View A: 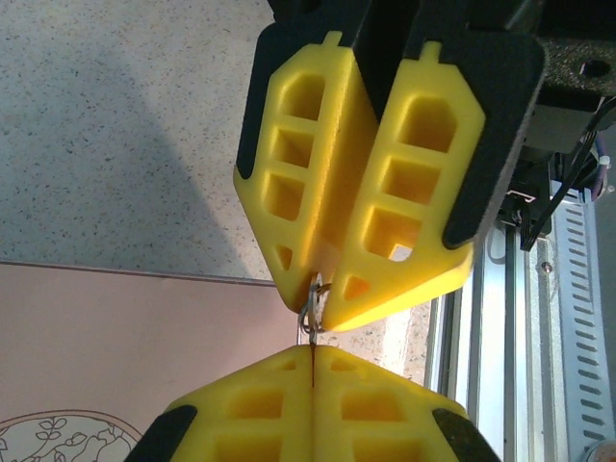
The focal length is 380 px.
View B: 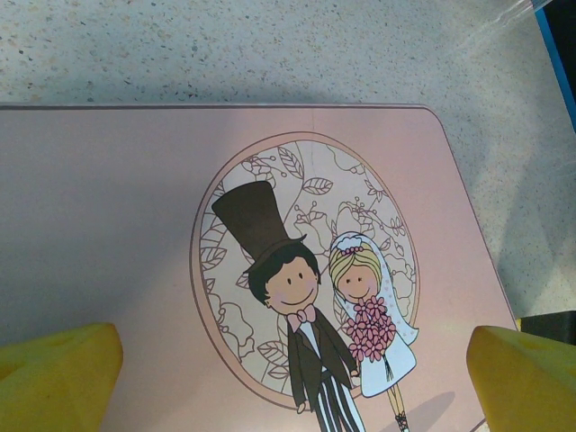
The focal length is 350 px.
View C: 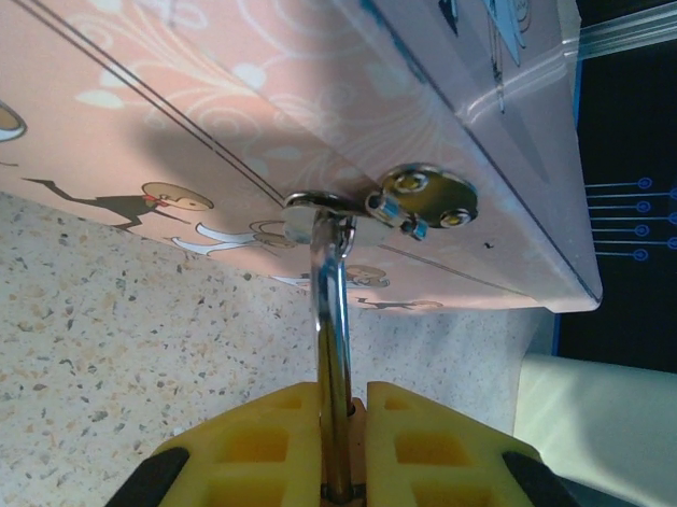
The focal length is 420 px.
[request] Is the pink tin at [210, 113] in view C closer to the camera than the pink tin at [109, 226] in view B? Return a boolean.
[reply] true
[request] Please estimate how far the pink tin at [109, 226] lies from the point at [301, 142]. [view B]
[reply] 8.9 cm
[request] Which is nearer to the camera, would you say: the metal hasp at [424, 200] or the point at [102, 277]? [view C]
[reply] the metal hasp at [424, 200]
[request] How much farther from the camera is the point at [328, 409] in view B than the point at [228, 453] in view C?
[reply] 6.4 cm
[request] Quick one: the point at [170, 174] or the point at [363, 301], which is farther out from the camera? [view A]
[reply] the point at [170, 174]
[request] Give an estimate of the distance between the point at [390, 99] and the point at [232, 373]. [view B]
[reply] 30.9 cm
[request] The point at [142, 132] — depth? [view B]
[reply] 12.6 cm
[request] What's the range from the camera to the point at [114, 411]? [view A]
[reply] 16.6 cm
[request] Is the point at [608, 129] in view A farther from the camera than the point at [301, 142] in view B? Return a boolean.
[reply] true
